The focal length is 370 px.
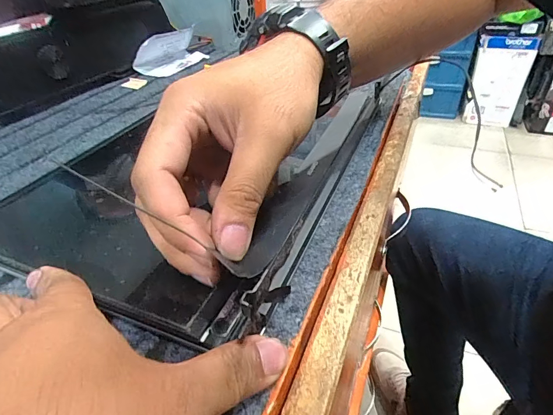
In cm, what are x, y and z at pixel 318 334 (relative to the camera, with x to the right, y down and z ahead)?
(2.0, 6.1, 17.4)

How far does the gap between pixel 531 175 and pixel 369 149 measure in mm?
1964

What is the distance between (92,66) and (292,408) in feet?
1.476

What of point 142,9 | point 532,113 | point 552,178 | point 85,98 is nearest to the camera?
point 85,98

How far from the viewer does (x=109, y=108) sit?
15.71 inches

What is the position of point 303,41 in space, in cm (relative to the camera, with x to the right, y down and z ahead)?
(1.6, -9.4, 20.7)

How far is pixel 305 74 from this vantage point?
19.5 cm

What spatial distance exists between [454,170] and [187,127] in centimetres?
206.8

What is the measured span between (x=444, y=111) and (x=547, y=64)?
1.683 feet

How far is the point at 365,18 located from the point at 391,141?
122 mm

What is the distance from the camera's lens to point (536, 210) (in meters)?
1.690

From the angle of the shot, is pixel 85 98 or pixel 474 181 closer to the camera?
pixel 85 98

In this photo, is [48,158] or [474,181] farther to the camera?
[474,181]

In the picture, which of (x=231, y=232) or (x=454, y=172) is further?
(x=454, y=172)

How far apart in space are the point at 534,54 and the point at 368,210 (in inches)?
85.56

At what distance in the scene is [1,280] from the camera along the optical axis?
0.200m

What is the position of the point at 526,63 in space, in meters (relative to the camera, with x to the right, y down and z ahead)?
(1.296, -0.745, 1.892)

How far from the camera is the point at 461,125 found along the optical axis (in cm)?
213.1

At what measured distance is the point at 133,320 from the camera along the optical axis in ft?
0.573

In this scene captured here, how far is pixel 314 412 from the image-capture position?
0.479 ft

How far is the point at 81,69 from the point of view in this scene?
16.82 inches

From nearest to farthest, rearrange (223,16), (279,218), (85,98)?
(279,218), (85,98), (223,16)

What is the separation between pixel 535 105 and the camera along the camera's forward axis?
6.476 feet
